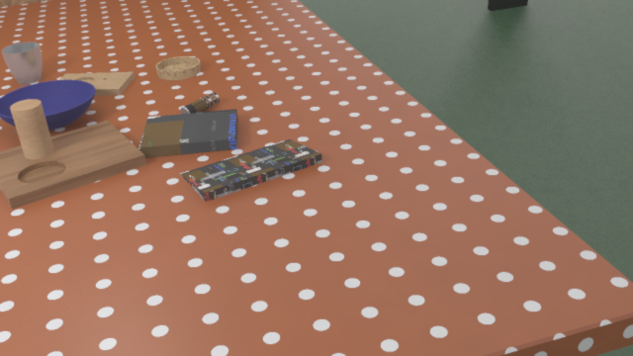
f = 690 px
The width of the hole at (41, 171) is 1.7 inches.
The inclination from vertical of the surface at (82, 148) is 90 degrees.
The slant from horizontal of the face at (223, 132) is 0 degrees.
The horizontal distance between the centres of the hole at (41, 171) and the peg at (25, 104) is 1.8 inches.
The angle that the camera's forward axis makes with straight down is 61 degrees.
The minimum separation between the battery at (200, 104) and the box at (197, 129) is 0.4 inches.
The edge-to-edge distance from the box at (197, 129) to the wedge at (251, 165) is 0.5 inches.
